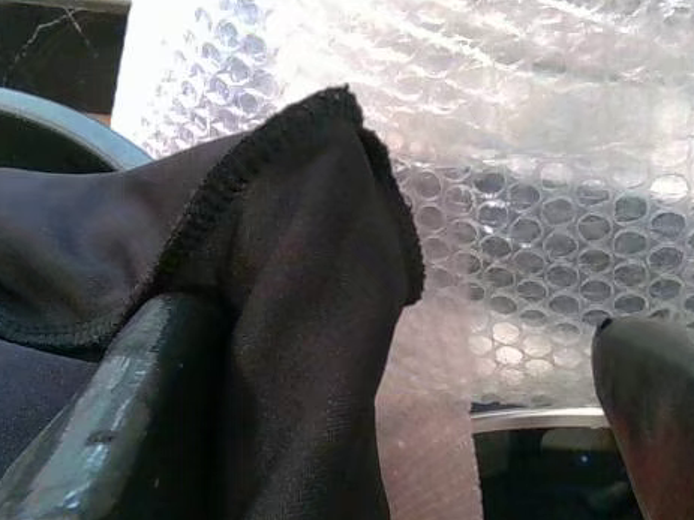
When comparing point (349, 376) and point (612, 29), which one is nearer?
point (349, 376)

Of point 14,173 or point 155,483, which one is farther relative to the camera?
point 14,173

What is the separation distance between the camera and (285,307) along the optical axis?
86mm

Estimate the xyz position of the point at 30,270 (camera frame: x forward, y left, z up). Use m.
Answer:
(0.115, 0.060, -0.002)

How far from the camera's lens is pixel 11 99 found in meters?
0.19

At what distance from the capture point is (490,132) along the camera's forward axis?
0.519ft

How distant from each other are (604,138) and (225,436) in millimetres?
120

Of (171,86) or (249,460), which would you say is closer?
(249,460)

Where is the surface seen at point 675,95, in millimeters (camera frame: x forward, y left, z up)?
(140, -77, 38)

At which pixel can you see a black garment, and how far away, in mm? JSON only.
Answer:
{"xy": [275, 291], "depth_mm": 86}

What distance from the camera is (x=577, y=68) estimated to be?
0.14 m

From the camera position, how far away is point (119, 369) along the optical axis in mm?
70

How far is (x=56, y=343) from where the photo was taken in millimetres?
110

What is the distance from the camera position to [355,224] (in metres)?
0.09

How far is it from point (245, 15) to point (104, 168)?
59mm

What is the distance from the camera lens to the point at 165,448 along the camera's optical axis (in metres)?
0.07

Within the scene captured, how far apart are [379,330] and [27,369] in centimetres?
6.3
